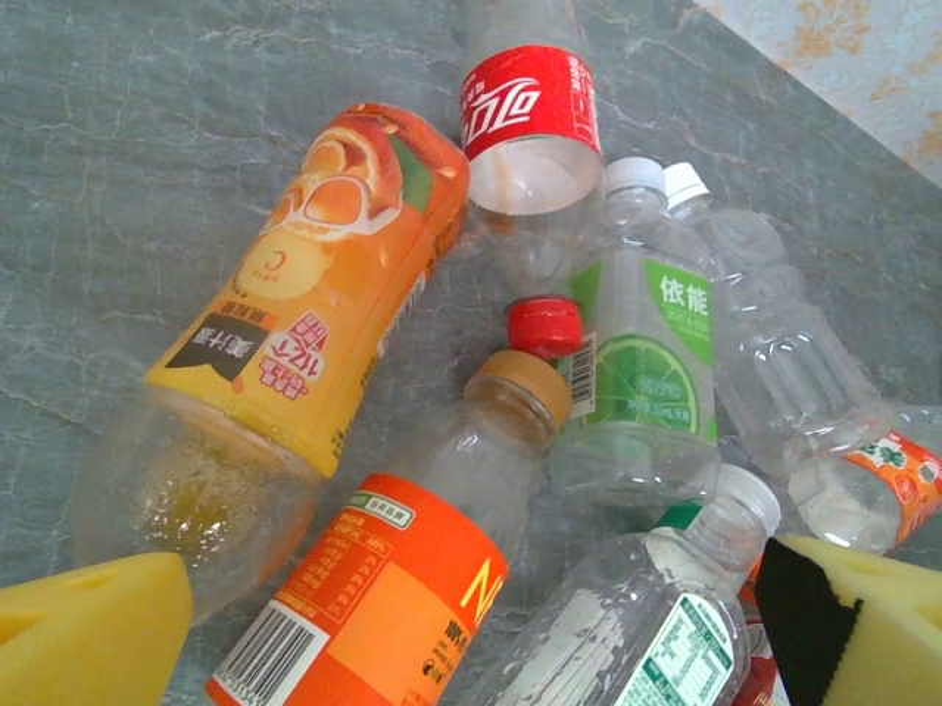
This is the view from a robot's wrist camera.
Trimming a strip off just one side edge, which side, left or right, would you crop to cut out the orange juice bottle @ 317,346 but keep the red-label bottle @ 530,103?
left
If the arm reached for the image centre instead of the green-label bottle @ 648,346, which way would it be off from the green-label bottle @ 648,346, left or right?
left
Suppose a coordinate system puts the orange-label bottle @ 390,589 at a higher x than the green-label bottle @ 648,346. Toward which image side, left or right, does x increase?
left
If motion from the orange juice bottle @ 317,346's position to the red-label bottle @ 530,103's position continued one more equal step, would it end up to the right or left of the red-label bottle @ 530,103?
right
